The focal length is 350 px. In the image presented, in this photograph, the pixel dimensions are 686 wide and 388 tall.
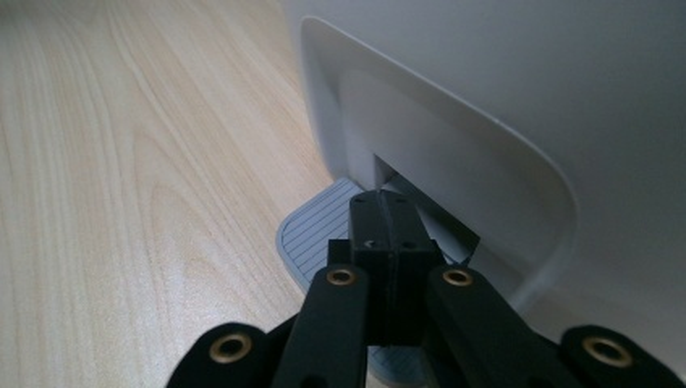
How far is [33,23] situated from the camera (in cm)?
24.9

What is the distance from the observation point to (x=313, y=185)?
0.144 metres

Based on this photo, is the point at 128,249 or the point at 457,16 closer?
the point at 457,16

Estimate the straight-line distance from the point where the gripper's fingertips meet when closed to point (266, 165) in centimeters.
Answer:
6.1

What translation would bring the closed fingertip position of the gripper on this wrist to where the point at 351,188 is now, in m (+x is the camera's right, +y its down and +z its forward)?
(-0.006, -0.008, 0.005)

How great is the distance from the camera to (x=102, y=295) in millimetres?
121

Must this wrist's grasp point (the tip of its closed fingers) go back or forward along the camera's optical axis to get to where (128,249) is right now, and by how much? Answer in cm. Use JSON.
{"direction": "forward", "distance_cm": 1.9}

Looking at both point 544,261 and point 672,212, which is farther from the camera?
point 544,261

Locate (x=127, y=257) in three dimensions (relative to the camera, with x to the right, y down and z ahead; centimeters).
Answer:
(-8.0, 2.4, 13.0)

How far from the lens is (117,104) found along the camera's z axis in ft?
0.610

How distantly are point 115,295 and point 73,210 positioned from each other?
0.049 m

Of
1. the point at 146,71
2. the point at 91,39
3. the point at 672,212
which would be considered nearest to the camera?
the point at 672,212

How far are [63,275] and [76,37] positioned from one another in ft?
0.612

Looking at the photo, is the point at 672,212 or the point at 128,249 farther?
the point at 128,249

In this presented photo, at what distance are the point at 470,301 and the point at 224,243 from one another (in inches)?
3.87

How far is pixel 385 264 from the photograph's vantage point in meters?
0.072

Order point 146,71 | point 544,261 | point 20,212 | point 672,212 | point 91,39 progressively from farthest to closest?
point 91,39, point 146,71, point 20,212, point 544,261, point 672,212

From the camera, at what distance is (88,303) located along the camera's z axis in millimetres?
120

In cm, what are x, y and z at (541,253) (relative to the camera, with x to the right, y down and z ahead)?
(3.7, 1.1, 6.6)

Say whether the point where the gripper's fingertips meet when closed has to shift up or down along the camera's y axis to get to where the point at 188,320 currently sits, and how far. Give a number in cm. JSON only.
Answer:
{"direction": "down", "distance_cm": 3.5}

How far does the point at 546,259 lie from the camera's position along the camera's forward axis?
0.065 metres

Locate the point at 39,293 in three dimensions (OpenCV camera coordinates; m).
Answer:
(-0.107, 0.035, 0.123)

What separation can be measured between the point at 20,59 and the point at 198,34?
112 mm

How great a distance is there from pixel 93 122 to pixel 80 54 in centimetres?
7.6

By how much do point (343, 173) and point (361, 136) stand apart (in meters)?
0.020

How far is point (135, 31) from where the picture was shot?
232mm

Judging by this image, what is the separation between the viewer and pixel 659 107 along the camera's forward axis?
0.035 metres
